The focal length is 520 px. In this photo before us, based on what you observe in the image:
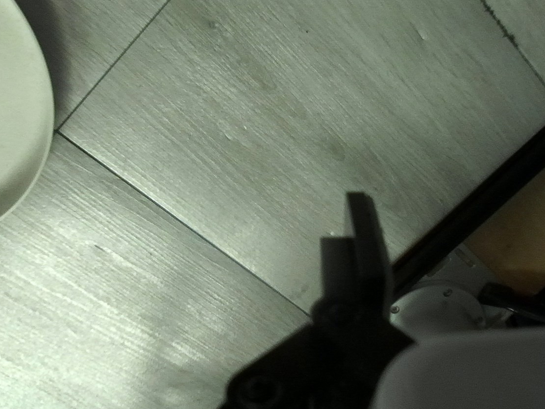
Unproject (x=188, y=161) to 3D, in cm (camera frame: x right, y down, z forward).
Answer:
(-7.0, -3.6, 44.7)

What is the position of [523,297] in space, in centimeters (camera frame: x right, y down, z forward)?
(26.0, 9.7, 53.2)

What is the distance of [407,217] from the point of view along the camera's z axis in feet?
1.621

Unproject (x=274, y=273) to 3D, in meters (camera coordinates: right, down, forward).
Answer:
(0.003, 0.066, 0.504)

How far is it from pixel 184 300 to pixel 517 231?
0.335m

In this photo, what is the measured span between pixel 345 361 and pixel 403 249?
0.426 meters

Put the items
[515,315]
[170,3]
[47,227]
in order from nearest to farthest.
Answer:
1. [170,3]
2. [47,227]
3. [515,315]

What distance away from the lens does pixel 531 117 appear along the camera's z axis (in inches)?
18.26

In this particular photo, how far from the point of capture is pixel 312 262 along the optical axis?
0.503 m

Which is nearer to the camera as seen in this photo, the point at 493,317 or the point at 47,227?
the point at 47,227

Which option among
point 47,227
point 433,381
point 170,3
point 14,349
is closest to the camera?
point 433,381

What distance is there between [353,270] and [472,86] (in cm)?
37.6

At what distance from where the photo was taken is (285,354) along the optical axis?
0.106 metres

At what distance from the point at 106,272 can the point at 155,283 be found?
0.044m

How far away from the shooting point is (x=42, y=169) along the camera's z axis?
1.431 feet

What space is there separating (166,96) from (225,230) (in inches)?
5.05

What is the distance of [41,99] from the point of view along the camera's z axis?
0.406m

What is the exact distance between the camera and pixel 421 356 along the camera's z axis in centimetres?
7.9

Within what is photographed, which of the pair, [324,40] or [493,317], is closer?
[324,40]

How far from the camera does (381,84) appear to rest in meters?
0.436

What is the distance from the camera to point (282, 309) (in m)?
0.524

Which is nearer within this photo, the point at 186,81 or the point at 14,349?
the point at 186,81

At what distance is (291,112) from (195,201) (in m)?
0.114
